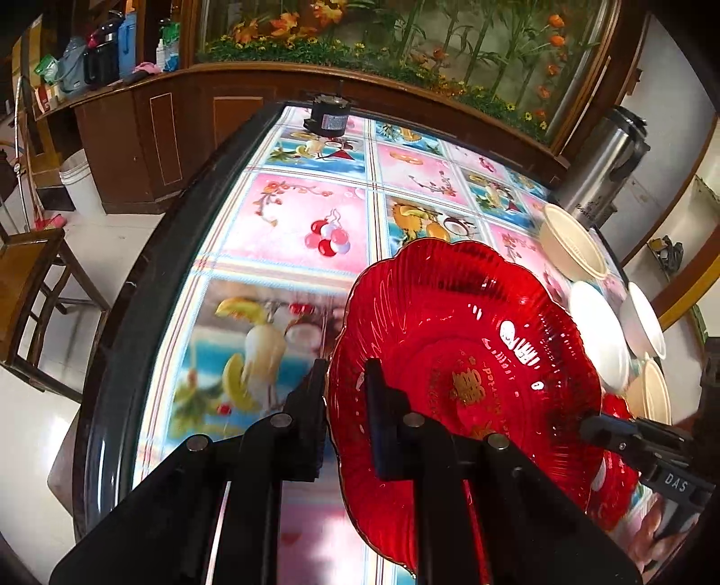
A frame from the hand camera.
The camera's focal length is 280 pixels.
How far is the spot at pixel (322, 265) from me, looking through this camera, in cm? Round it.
23 cm

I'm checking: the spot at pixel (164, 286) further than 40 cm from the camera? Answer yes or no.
no

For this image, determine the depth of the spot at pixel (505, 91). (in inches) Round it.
35 in

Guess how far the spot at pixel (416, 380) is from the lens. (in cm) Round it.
16 cm

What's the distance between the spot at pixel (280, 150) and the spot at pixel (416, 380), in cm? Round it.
32 cm

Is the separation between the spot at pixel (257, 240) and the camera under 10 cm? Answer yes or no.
no

